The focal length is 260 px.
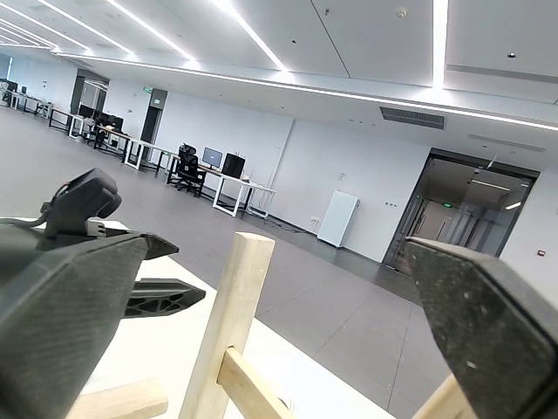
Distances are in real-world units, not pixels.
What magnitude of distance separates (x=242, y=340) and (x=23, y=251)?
0.162 meters

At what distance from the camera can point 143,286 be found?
0.195m

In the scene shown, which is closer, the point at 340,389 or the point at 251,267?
the point at 251,267

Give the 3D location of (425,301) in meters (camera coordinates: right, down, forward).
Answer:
(0.044, 0.023, 0.078)

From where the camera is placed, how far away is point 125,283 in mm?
76

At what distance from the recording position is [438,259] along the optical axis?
2.86 inches

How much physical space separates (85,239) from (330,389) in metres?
0.397

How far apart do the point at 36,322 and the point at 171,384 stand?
0.340 meters

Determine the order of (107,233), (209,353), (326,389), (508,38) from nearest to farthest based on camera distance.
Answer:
1. (209,353)
2. (107,233)
3. (326,389)
4. (508,38)

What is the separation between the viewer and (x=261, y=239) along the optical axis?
0.196m

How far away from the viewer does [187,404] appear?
0.191 m

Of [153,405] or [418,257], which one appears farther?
[153,405]

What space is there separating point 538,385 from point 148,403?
31.4cm

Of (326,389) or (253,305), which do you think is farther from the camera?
(326,389)

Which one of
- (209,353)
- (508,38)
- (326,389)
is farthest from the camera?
(508,38)

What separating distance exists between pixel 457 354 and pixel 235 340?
0.515ft

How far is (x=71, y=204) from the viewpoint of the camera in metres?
0.204

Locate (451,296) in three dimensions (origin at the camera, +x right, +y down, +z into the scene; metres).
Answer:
(0.045, 0.018, 0.068)

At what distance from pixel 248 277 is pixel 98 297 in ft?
0.431

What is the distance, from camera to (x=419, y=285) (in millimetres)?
81

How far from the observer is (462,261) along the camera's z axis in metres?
0.064

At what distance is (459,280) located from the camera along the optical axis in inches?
2.55

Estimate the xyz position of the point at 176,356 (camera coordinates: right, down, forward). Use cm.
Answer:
(-14.2, 18.5, 37.3)
